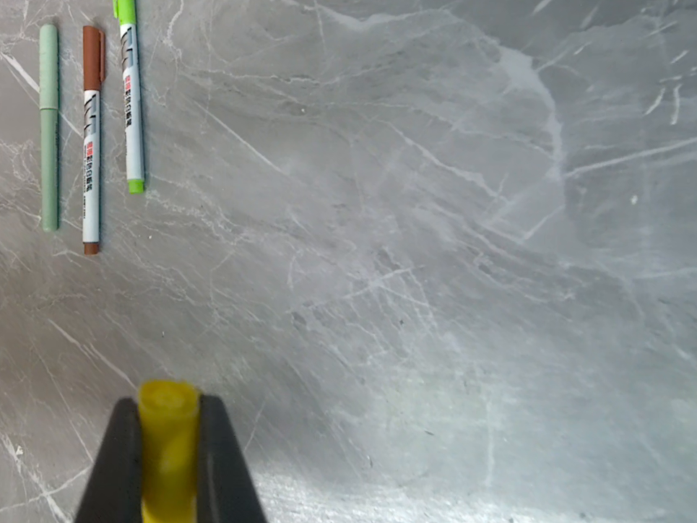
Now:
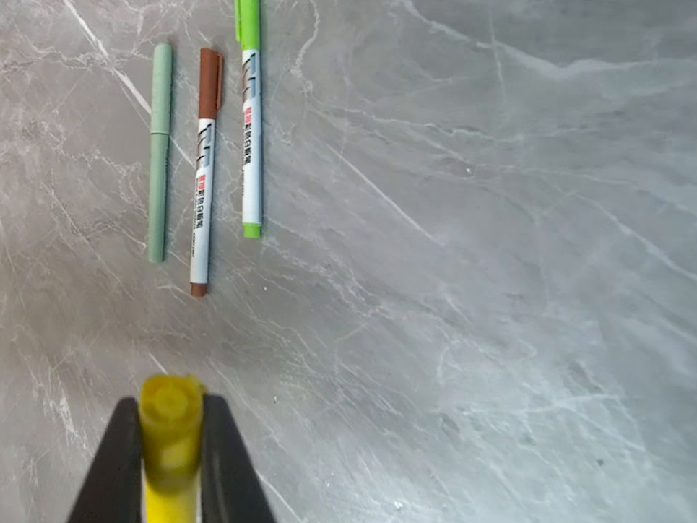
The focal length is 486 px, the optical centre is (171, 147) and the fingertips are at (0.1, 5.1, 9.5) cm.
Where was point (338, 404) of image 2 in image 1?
[214, 325]
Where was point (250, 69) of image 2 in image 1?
[127, 42]
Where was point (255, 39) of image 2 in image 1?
[130, 14]
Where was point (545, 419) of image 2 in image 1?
[364, 298]
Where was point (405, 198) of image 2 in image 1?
[258, 139]
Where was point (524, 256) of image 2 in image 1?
[344, 173]
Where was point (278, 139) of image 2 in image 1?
[155, 102]
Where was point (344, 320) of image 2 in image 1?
[216, 251]
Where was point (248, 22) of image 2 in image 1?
out of view
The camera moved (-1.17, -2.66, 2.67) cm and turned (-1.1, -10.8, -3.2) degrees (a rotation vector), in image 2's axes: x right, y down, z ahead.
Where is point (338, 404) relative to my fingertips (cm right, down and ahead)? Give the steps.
In image 1: (214, 325)
Lens distortion: small
Without the rotation = (214, 325) rotated by (1.1, 10.8, 3.2) degrees = (298, 325)
Shift in y = 325 − 404 = -79 px
Pixels from centre = 325 − 147 = 178 px
Depth = (focal length × move down − pixels from centre × move ahead) ÷ shift = (486 × (-2.66) − 178 × 2.67) ÷ (-79) = (-1292.76 − 475.26) ÷ (-79) = -1768.02 ÷ (-79) = 22.4 cm
Right of the camera ≈ 7.7 cm
Down from the camera ≈ 11.0 cm
From the fingertips = (right, down, depth) − fingertips = (7.7, 11.0, 22.4) − (0.1, 5.1, 9.5) = (7.6, 5.9, 12.9) cm
If I closed now, would that point be between the fingertips? no
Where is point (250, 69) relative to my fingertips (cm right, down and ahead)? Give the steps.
In image 1: (127, 42)
Lens distortion: small, but non-square pixels can throw off triangulation
Depth ≈ 28.1 cm
Right of the camera ≈ 4.5 cm
Down from the camera ≈ -4.2 cm
From the fingertips = (right, down, depth) − fingertips = (4.5, -4.2, 28.1) − (0.1, 5.1, 9.5) = (4.4, -9.3, 18.6) cm
If I closed now, would that point be between the fingertips? no
